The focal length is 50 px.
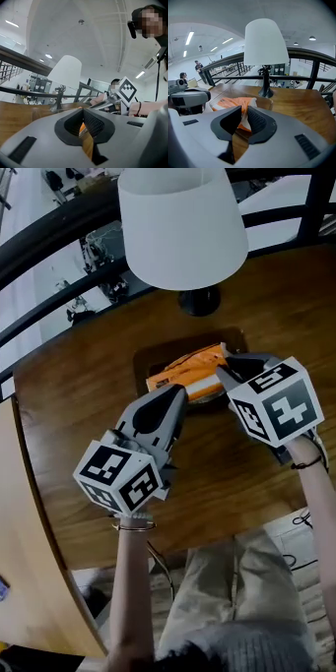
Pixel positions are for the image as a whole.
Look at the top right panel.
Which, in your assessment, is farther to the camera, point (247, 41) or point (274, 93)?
point (274, 93)

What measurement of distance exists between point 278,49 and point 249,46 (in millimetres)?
96

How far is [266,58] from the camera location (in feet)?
0.439

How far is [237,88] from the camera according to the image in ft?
1.289

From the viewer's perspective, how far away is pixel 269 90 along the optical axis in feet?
0.930

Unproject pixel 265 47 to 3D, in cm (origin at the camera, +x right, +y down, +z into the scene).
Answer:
(4.2, -10.6, 12.7)

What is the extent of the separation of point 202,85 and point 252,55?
0.785 meters

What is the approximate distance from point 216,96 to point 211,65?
46.4 centimetres

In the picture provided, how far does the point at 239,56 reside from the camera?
0.365 m

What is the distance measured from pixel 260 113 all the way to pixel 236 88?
0.345m

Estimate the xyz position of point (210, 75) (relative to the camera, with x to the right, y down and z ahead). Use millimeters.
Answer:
(-696, -137, 666)

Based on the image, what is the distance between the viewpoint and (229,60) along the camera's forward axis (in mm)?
407

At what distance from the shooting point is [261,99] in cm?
27.1

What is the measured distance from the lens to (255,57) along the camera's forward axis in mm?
146

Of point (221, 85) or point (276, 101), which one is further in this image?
point (221, 85)

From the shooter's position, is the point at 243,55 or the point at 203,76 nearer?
the point at 243,55
